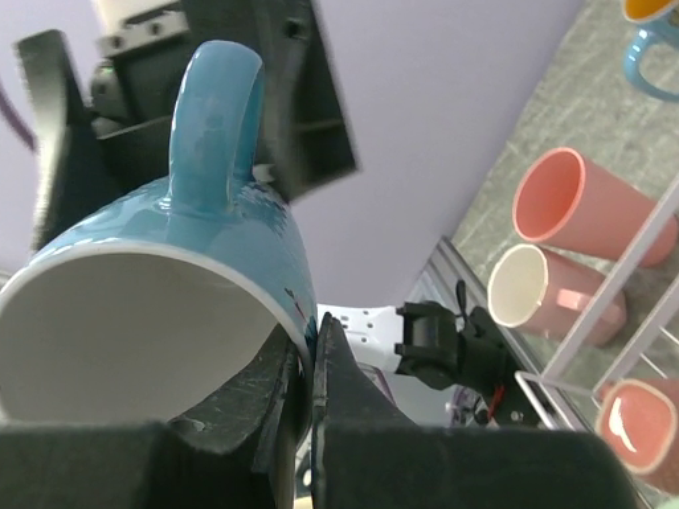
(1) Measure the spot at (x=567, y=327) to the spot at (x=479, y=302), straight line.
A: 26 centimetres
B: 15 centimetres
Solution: A
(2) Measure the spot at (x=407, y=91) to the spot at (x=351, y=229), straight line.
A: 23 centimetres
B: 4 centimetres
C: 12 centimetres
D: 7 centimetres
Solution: A
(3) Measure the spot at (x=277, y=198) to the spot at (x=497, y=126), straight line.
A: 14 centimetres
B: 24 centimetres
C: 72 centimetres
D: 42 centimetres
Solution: C
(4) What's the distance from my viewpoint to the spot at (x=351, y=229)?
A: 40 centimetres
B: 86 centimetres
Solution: B
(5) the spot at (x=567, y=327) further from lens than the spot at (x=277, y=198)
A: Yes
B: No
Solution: A
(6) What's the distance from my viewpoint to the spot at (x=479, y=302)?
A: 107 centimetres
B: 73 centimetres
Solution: B
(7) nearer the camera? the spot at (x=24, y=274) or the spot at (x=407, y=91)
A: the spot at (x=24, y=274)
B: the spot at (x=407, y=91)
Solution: A
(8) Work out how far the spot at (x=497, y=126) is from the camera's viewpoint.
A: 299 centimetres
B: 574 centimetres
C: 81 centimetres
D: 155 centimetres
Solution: C
